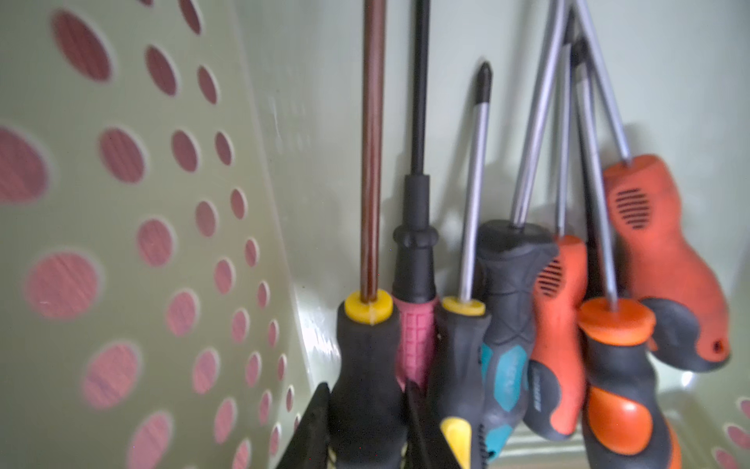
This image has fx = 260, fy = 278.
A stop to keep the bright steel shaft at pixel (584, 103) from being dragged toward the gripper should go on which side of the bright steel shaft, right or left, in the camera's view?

Left.

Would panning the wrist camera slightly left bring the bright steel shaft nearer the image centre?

No.

